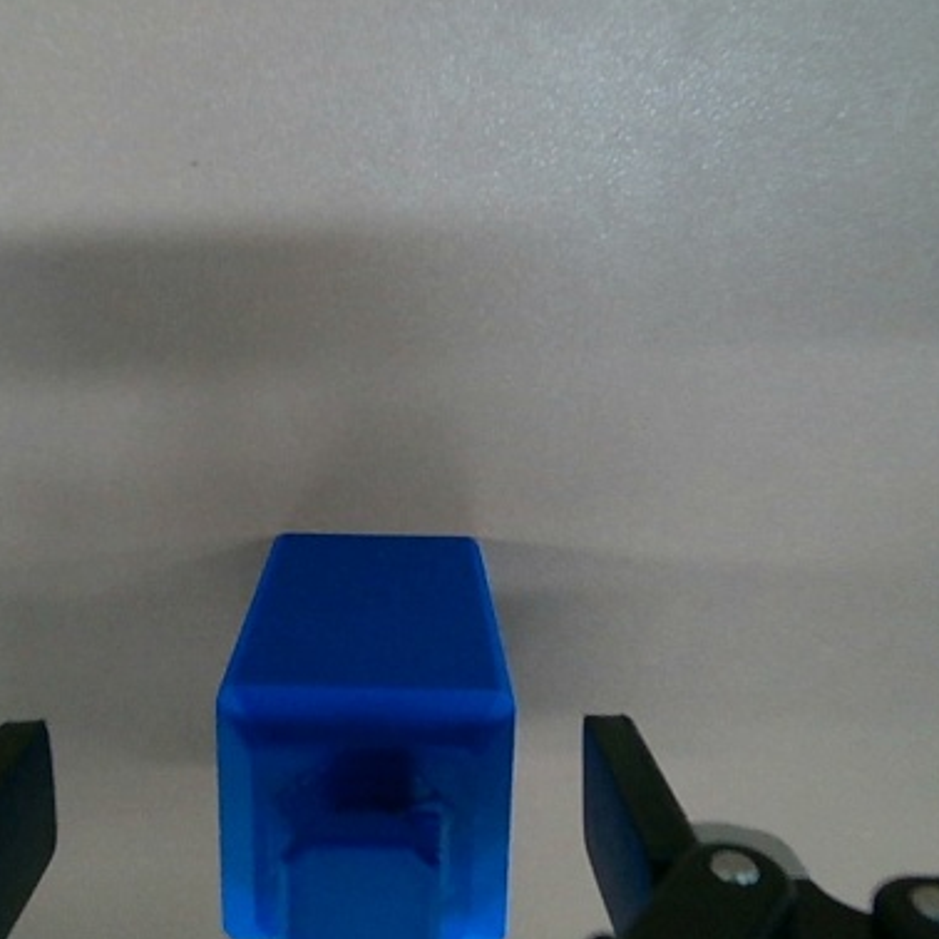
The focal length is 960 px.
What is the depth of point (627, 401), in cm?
20.1
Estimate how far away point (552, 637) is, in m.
0.211
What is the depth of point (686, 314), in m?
0.197
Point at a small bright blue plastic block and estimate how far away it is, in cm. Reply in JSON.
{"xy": [366, 691], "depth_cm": 14.6}
